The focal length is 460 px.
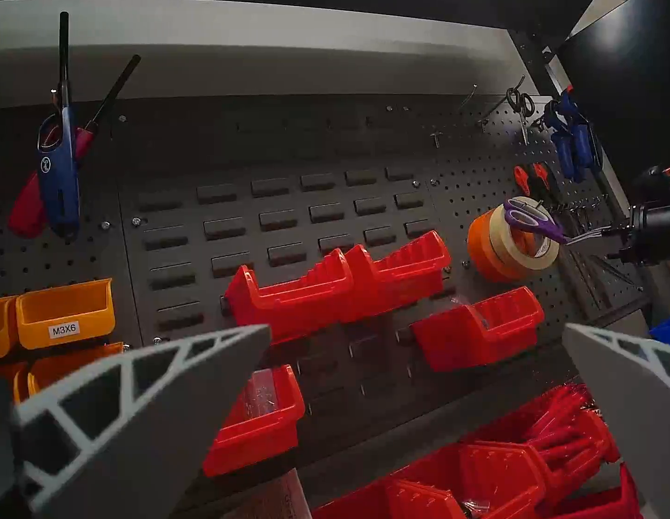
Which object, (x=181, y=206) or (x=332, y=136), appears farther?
(x=332, y=136)

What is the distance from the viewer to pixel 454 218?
750 mm

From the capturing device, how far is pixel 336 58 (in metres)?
0.920

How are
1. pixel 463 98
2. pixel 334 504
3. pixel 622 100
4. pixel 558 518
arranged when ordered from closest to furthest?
1. pixel 558 518
2. pixel 334 504
3. pixel 622 100
4. pixel 463 98

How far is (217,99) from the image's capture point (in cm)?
67.4

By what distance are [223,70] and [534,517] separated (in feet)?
2.740

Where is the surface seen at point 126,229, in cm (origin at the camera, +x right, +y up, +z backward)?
(-26.0, 3.5, -57.9)

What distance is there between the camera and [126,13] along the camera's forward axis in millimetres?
792

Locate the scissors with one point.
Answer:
(530, 216)

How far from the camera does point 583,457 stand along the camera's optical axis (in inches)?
18.46

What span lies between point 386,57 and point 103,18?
57.1 cm

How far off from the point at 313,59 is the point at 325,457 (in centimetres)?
73.0

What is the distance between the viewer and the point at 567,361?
2.401 ft

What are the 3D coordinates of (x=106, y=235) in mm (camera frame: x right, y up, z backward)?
(-281, 26, -569)

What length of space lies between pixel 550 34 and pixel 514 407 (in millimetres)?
895

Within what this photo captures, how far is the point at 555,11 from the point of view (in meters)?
0.908

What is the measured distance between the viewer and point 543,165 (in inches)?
32.67

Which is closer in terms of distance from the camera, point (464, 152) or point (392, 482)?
point (392, 482)
